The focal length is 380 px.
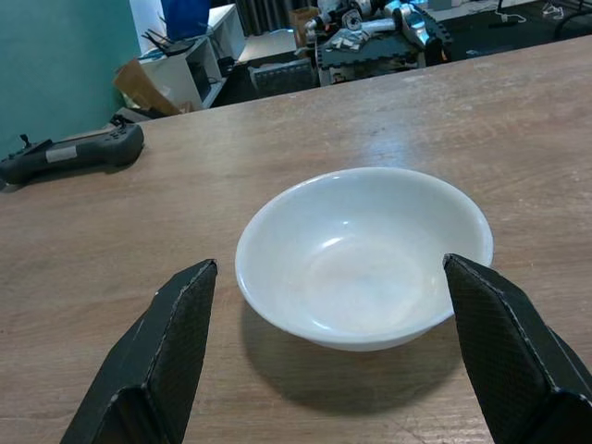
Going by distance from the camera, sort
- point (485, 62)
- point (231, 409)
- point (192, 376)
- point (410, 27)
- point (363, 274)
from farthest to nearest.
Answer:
point (410, 27)
point (485, 62)
point (363, 274)
point (231, 409)
point (192, 376)

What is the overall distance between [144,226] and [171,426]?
1.113 ft

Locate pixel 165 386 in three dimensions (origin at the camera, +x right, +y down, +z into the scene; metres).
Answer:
(-0.025, 0.031, 0.069)

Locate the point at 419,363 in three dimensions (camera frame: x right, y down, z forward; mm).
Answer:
(65, 78, 206)

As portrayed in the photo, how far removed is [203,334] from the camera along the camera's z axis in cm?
9.3

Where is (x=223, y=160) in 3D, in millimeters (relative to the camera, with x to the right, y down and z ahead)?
(-94, -74, 464)

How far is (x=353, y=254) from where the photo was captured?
0.274 meters

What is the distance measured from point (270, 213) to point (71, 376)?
17.1 centimetres

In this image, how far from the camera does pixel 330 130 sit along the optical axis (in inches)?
18.37

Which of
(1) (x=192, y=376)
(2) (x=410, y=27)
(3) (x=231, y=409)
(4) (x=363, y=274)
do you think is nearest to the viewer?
(1) (x=192, y=376)

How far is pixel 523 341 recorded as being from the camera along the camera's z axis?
0.072 m

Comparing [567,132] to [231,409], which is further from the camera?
[567,132]

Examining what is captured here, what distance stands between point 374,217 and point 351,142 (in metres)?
0.171

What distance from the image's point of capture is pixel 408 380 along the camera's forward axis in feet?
0.656

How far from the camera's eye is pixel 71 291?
321mm

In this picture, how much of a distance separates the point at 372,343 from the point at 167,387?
128 mm

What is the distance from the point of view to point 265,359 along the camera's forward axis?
0.228 metres

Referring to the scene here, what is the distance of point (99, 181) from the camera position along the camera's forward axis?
493mm

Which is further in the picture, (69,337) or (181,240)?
(181,240)

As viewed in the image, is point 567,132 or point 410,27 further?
point 410,27

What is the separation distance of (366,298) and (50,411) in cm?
20.9

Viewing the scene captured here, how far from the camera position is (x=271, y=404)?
0.205 m

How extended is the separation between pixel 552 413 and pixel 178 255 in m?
0.305
